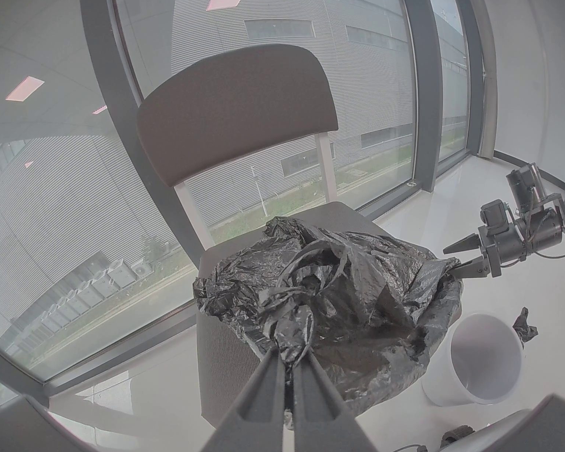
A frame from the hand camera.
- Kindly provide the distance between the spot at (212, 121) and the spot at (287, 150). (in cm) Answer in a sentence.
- Measured in 3D, the distance from the spot at (212, 121) to the spot at (287, 150) is 43.6 cm.
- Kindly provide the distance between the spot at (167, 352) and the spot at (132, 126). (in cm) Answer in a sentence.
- Measured in 3D, the distance from the spot at (167, 352) to the spot at (132, 126) is 81.3 cm.
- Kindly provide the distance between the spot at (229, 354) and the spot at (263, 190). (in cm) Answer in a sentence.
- Measured in 3D, the distance from the spot at (229, 354) to the spot at (263, 190) is 60.8 cm.
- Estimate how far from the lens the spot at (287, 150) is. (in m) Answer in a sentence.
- From where the picture was taken, the spot at (287, 150) is about 0.717 m away.
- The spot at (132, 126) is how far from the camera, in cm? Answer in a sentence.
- The range from the camera to the spot at (132, 126) is 31.2 cm.
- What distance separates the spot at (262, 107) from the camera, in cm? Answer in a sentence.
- The spot at (262, 107) sits 33.5 cm from the camera.
